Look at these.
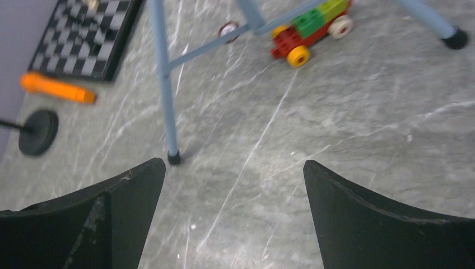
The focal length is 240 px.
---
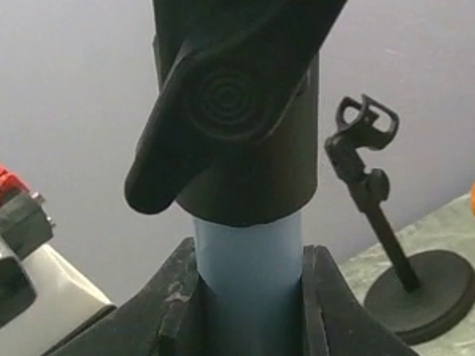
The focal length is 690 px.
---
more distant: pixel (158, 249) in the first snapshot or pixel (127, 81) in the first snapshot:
pixel (127, 81) in the first snapshot
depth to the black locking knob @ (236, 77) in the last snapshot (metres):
0.09
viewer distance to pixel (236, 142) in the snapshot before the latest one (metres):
0.35
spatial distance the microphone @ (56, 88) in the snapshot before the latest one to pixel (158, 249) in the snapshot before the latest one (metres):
0.42
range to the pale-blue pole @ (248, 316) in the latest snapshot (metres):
0.12
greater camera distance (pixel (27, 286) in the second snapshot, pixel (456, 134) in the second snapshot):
pixel (456, 134) in the second snapshot
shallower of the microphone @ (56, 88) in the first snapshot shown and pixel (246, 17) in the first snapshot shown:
pixel (246, 17) in the first snapshot shown
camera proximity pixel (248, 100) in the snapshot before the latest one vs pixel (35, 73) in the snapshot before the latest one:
pixel (248, 100) in the snapshot before the latest one
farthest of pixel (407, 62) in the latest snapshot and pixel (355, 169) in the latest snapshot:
pixel (407, 62) in the latest snapshot
